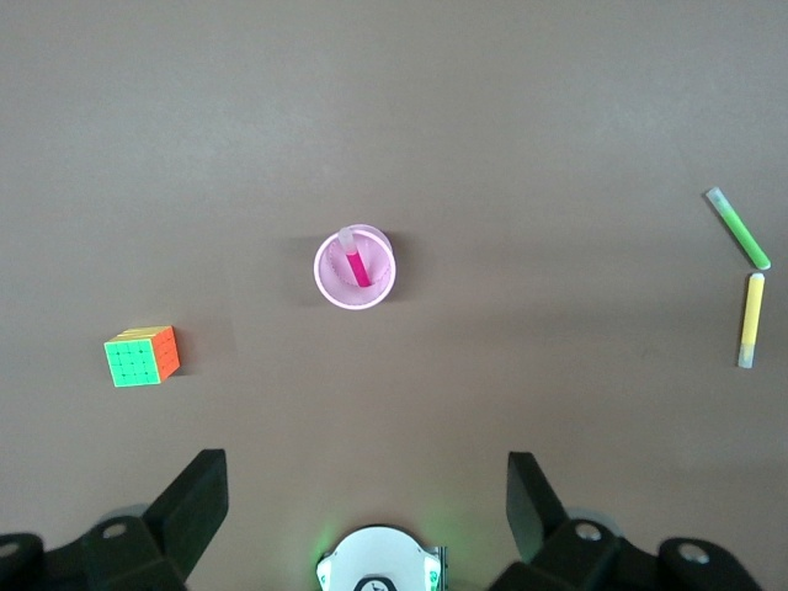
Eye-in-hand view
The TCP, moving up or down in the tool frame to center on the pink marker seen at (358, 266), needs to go 6.7 centimetres up.
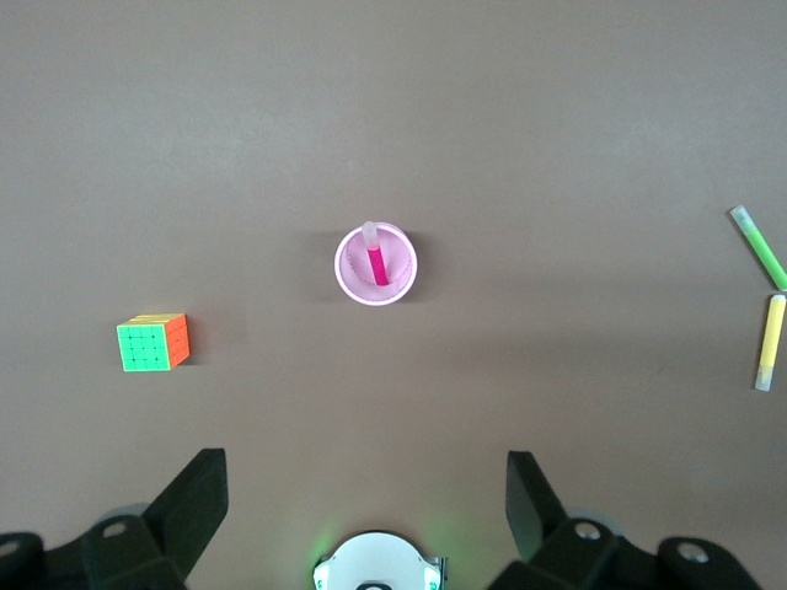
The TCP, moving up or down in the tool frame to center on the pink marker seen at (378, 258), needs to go 7.6 centimetres up.
